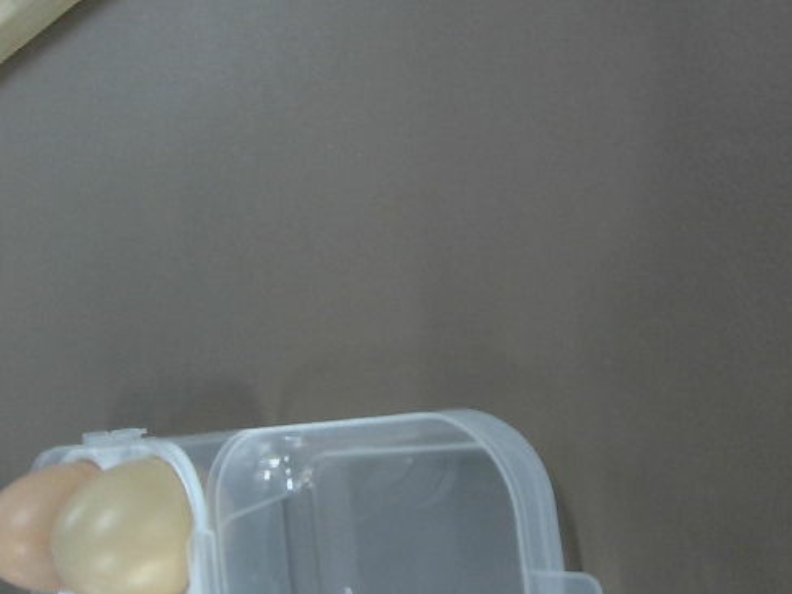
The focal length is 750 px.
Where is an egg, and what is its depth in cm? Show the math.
Position in the image: (13, 529)
Edge pixels: (10, 582), (47, 468)
Size in pixels = √((47 − 10)² + (582 − 468)²) = 120 px
Actual size ≈ 3.6 cm
Distance = focal length × actual size / size in pixels = 750 × 3.6 / 120 = 22.5 cm
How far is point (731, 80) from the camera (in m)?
0.159
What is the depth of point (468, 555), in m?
0.198
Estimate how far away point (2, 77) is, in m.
0.373
